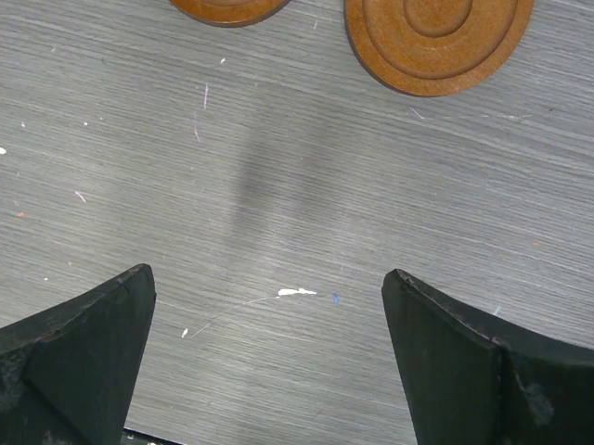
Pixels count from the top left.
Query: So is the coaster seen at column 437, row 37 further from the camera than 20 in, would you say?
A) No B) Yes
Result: A
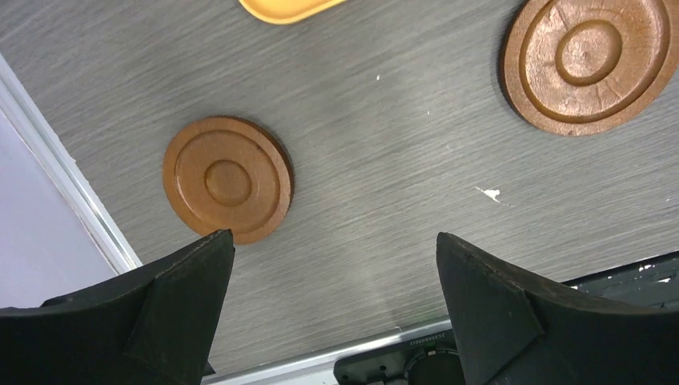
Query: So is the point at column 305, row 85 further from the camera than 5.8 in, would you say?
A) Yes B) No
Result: A
